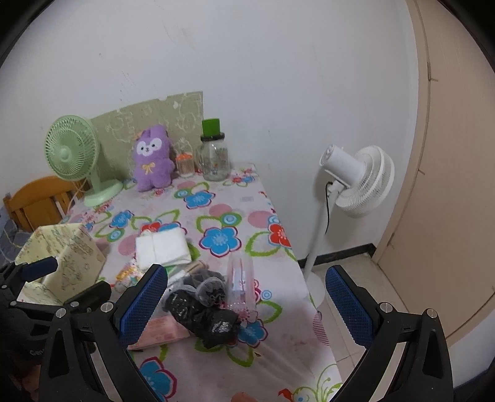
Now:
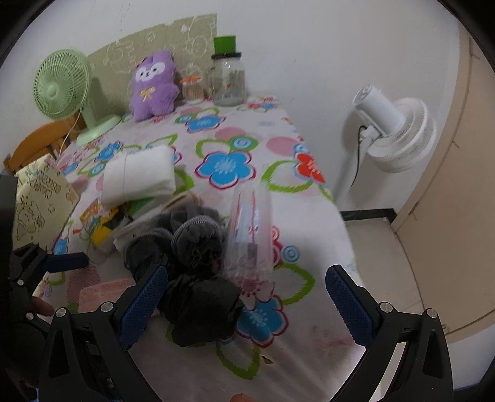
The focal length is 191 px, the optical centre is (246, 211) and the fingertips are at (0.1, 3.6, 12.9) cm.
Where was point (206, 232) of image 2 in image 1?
[216, 286]
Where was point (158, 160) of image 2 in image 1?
[177, 240]
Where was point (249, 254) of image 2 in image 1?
[241, 296]
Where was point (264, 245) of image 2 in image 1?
[249, 291]
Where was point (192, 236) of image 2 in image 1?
[209, 289]
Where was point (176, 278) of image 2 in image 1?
[201, 311]
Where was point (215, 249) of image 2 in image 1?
[222, 295]
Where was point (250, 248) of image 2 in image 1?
[241, 293]
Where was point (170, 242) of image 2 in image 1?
[195, 293]
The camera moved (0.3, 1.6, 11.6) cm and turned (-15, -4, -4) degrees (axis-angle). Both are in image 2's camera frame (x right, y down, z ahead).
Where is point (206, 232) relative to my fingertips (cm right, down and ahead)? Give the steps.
Match in image 1: (216, 286)
Lens distortion: too large to triangulate
Estimated depth ~ 13.6 cm
Right of the camera = (x - centre x) * depth / focal length = (206 - 246) * 13.6 / 191 = -2.8 cm
Down from the camera = (y - centre y) * depth / focal length = (232 - 211) * 13.6 / 191 = 1.5 cm
From the fingertips = (right, down, depth) - fingertips = (-2.8, 1.5, 13.6) - (0.1, 3.6, 12.9) = (-2.9, -2.1, 0.7) cm
Would closing now pinch that exact spot? no
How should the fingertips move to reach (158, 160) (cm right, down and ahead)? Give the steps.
Match in image 1: (177, 240)
Lens distortion: too large to triangulate
Estimated depth ~ 18.3 cm
Right of the camera ~ -9.3 cm
Down from the camera ~ -5.4 cm
From the fingertips = (right, down, depth) - fingertips = (-9.3, -5.4, 18.3) - (0.1, 3.6, 12.9) = (-9.4, -9.0, 5.4) cm
Would closing now pinch that exact spot? no
